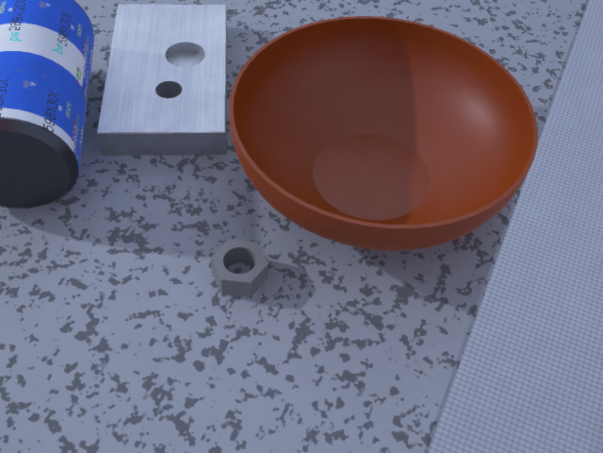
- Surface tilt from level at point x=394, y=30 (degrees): 85
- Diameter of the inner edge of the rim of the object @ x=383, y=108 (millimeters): 159
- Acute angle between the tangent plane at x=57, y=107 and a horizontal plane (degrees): 50
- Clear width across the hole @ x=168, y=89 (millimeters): 16
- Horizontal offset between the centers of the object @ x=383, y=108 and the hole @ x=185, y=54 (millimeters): 143
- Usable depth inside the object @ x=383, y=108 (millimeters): 52
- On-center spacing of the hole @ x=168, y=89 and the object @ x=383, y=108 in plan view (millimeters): 132
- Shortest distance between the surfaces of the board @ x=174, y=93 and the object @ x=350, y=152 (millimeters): 16
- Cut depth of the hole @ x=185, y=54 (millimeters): 7
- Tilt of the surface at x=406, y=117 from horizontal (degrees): 27
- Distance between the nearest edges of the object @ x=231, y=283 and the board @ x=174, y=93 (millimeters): 74
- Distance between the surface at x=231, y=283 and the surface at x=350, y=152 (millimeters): 122
